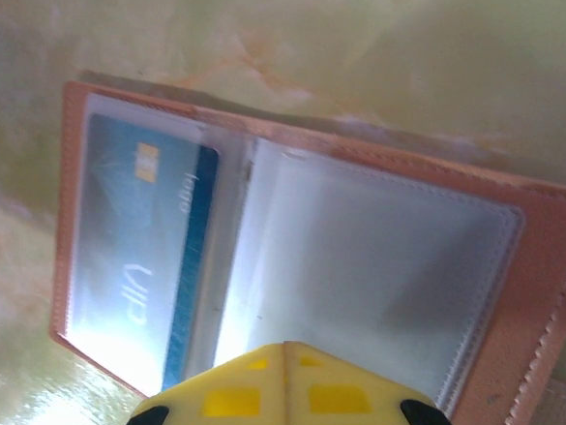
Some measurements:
**Question:** Which lies at a shorter distance from the camera: the point at (x=208, y=376) or the point at (x=255, y=54)?
**Answer:** I'd say the point at (x=208, y=376).

**Question:** Estimate the distance between the camera and the point at (x=541, y=8). Use centimetres.
**Answer:** 7.7 cm from the camera.

**Question:** In this image, which is closer: the point at (x=312, y=170) or the point at (x=113, y=336)?
**Answer:** The point at (x=312, y=170) is nearer.

**Question:** Which of the point at (x=31, y=202) or the point at (x=414, y=379) is the shorter distance from the camera?
**Answer:** I'd say the point at (x=414, y=379).

